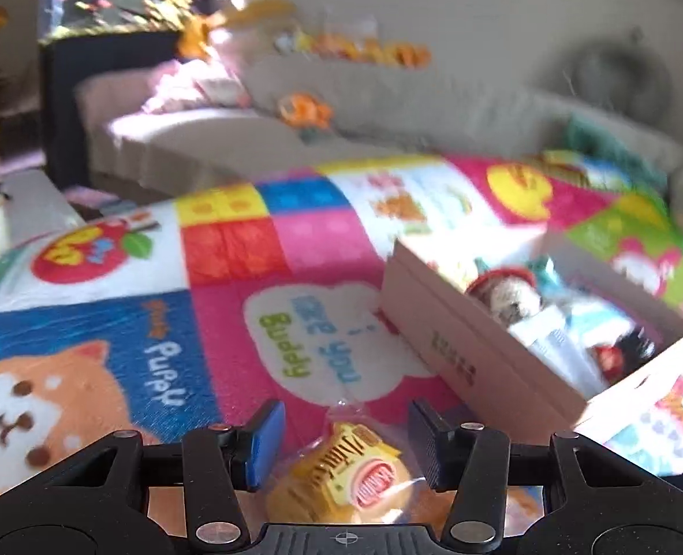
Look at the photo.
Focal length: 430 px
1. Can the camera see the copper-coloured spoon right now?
nope
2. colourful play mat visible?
yep
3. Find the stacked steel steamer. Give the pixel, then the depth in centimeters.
The camera can't see the stacked steel steamer from here.
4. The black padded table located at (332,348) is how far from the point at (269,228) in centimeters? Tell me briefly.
I don't see a black padded table.
